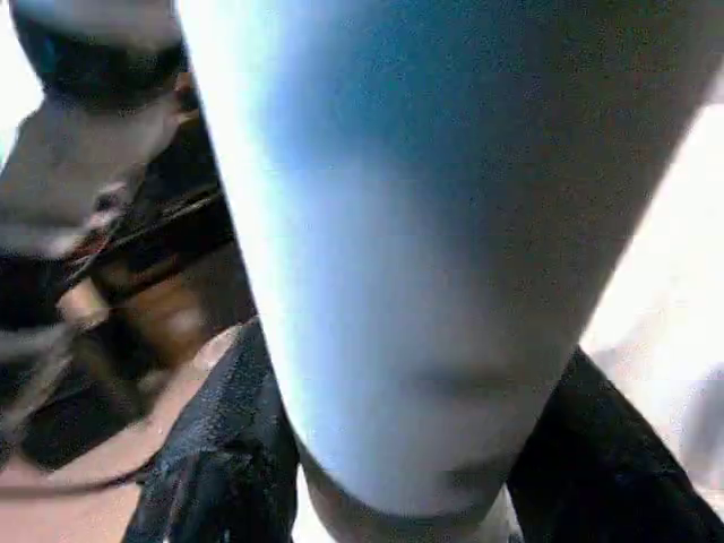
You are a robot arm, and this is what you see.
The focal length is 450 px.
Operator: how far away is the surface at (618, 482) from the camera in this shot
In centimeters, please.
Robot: Roughly 6.4 cm.
